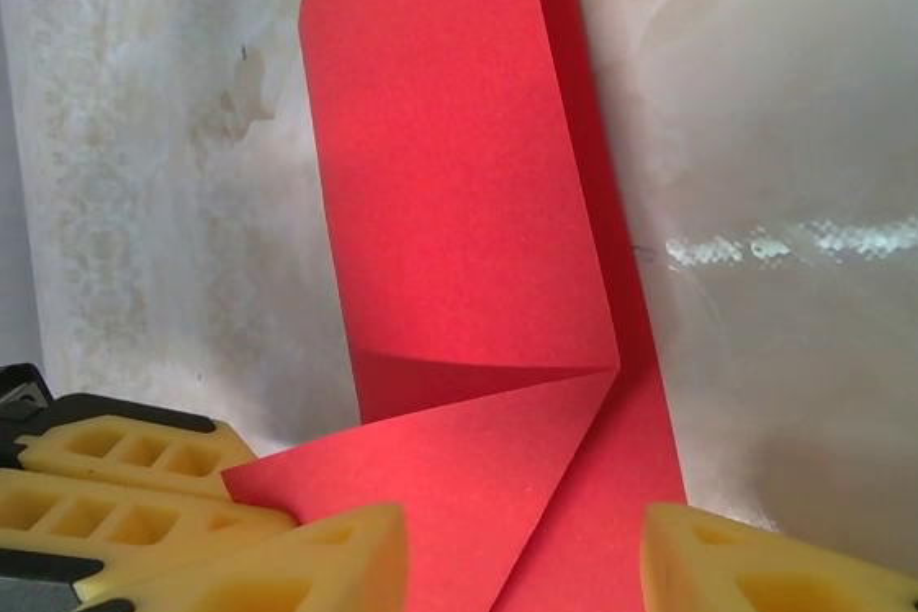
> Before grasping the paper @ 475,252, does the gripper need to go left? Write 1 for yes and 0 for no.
1
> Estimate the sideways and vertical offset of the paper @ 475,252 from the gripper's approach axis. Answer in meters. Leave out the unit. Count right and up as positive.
(-0.010, 0.021)
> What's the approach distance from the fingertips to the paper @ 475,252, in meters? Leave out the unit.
0.057
